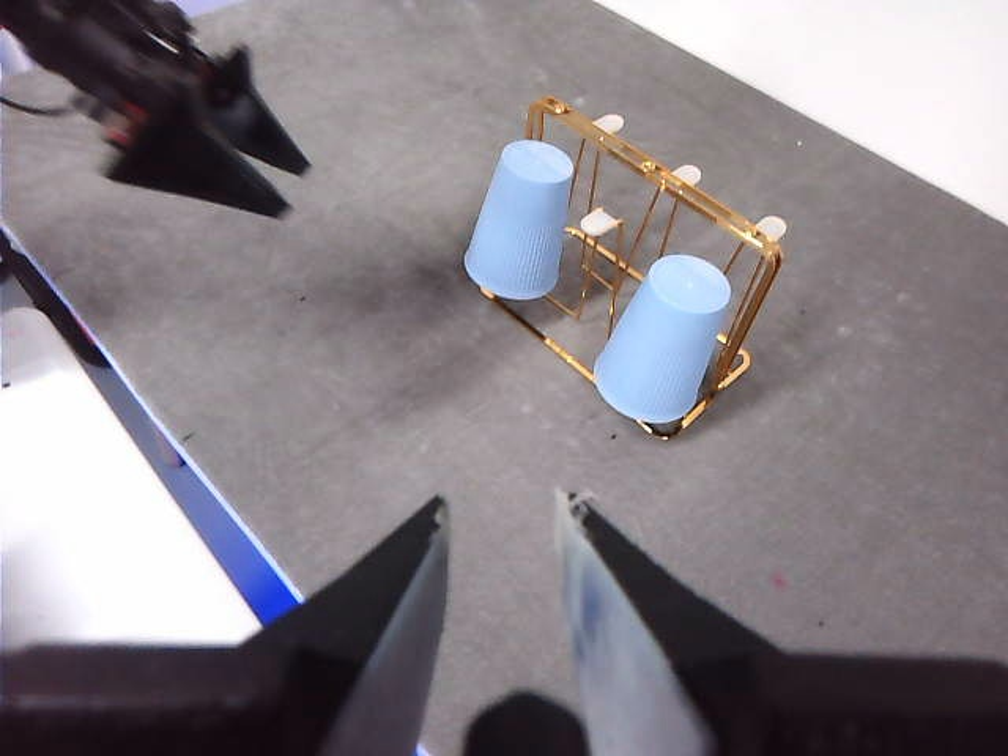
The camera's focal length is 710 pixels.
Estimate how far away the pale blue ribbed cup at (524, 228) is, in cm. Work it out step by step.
Actual size ≈ 12.2 cm
Edges: (501, 296), (552, 147)
Size in the image = sqrt((552 - 501)^2 + (296 - 147)^2) = 157 px
Depth = focal length * actual size / size in the image = 710 * 12.2 / 157 = 55.2 cm
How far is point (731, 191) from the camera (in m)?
0.754
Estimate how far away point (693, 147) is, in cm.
79.6
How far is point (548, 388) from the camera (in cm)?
58.9
